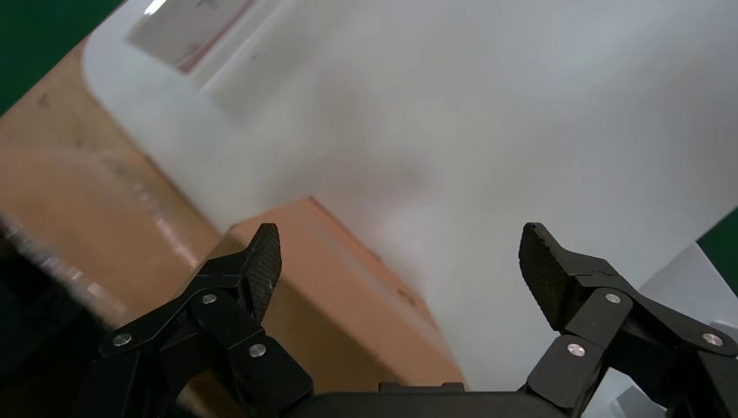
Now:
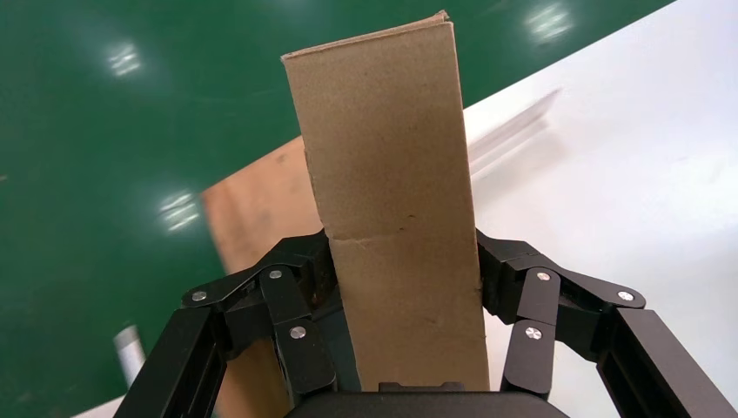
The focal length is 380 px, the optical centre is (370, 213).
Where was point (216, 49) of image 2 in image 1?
out of view
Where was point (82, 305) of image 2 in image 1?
out of view
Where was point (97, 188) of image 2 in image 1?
out of view
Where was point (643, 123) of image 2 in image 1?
out of view
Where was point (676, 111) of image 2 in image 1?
out of view
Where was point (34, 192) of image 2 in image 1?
out of view
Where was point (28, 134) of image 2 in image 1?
out of view
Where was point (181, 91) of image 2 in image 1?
out of view
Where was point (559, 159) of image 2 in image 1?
[349, 20]
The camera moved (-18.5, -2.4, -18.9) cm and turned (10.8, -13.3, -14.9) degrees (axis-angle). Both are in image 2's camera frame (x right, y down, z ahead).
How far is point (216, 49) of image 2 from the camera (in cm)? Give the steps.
Same point in image 1: out of view, so can't triangulate
Estimated depth: about 66.9 cm
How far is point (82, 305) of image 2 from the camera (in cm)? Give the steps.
Same point in image 1: out of view, so can't triangulate
Estimated depth: about 70.3 cm
